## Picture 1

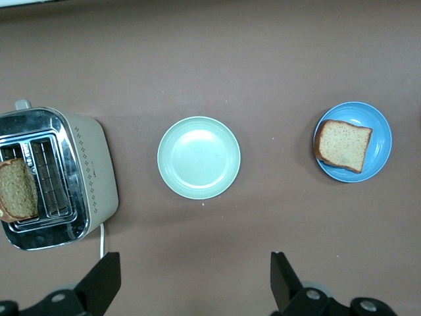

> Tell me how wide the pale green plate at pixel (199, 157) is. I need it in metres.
Looks like 0.198 m.
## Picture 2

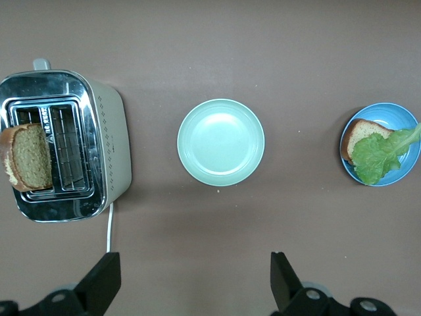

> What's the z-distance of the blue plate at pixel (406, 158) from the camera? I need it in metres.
It's roughly 0.613 m from the lens.
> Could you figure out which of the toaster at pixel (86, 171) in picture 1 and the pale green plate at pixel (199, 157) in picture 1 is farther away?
The pale green plate, by depth.
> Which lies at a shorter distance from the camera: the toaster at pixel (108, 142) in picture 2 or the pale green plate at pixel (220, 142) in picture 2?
The toaster, by the look of it.
